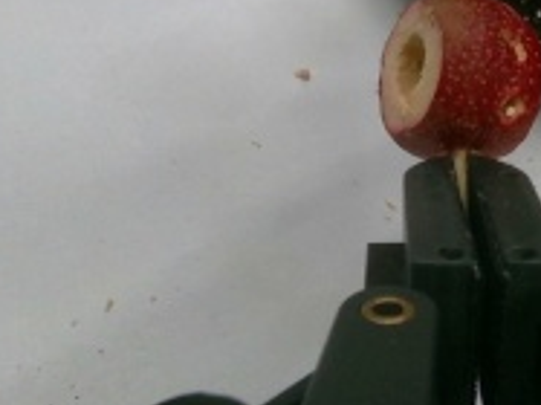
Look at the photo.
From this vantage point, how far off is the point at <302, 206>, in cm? 16.0cm
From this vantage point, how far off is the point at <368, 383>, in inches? 2.4in
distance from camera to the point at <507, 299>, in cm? 7.0cm
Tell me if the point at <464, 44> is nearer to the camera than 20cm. yes
